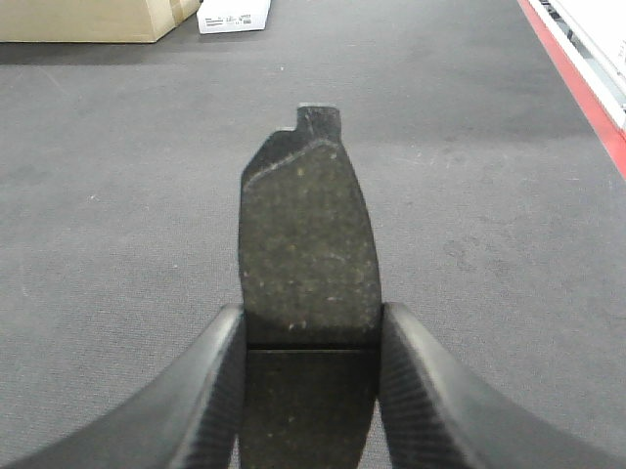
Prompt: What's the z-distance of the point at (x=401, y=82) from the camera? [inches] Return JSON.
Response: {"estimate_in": 29.5}

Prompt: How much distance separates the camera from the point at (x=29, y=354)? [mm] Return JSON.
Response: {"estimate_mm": 401}

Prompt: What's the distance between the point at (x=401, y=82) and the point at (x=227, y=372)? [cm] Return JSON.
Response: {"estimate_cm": 71.3}

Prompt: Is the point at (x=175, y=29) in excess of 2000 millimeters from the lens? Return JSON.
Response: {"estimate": false}

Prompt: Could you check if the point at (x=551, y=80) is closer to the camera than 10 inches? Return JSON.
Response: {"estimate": false}

